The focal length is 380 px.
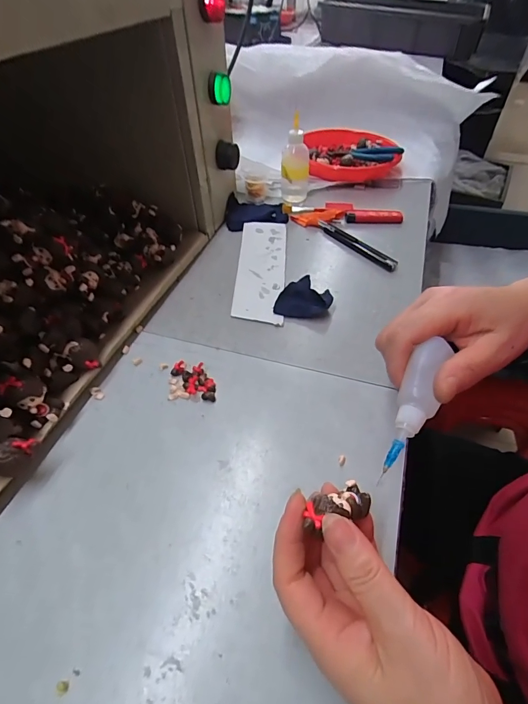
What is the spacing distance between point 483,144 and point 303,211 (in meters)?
1.999

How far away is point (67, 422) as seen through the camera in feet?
1.043

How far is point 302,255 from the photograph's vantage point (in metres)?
0.478

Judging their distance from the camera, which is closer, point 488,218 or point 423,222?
point 423,222

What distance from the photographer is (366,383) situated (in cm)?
33.6

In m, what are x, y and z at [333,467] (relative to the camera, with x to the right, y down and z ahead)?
(0.055, 0.089, 0.280)

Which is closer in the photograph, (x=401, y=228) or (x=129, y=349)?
(x=129, y=349)

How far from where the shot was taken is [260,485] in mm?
273

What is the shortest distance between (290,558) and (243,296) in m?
0.286

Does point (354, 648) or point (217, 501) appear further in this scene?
point (217, 501)

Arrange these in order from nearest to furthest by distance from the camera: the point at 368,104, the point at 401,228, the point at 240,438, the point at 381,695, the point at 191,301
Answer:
the point at 381,695, the point at 240,438, the point at 191,301, the point at 401,228, the point at 368,104

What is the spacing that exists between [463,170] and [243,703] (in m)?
2.073

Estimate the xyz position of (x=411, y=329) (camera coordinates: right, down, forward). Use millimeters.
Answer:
(95, -14, 234)

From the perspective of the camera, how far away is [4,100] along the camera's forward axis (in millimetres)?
544

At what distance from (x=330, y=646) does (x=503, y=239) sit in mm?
941

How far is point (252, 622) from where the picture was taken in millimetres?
216

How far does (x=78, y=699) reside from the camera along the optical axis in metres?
0.197

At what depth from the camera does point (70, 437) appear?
12.11 inches

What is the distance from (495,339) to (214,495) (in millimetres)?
219

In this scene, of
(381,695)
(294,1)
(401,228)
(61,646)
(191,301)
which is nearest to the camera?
(381,695)

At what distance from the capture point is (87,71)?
20.04 inches

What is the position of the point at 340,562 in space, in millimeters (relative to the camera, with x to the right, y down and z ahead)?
(39, 105, 177)

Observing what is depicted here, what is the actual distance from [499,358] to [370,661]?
0.609ft
